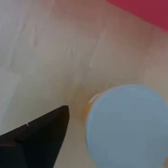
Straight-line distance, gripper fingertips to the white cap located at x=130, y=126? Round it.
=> Close to 4 cm.
